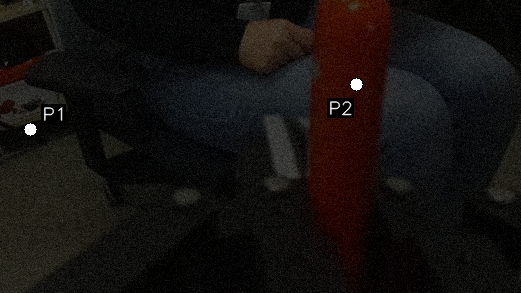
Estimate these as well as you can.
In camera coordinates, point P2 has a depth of 10.9 cm.
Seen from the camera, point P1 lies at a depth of 224.5 cm.
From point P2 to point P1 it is 231.4 cm.
